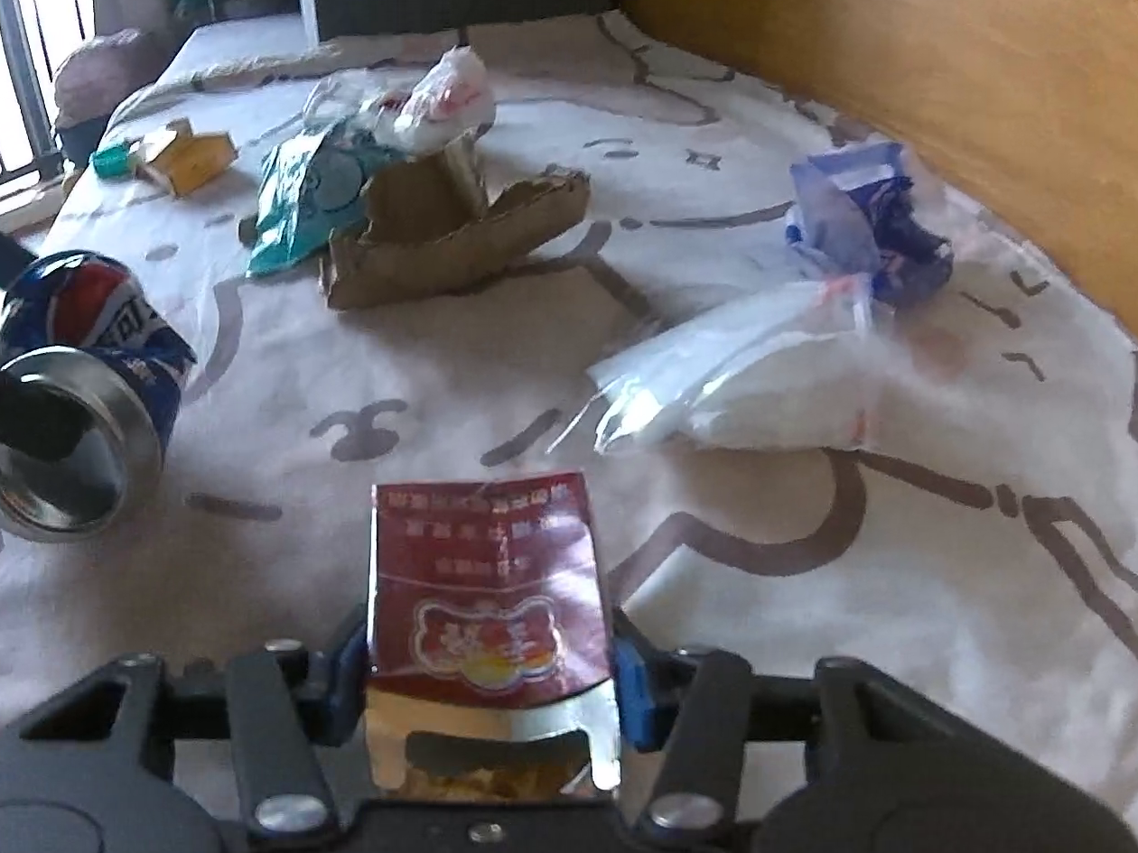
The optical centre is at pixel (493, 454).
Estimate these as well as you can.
- What are the camera-frame x, y, z coordinates of the red-and-white wrapper, in inches? The axes are x right, y down, z forward.
= (-0.1, 1.2, 5.0)
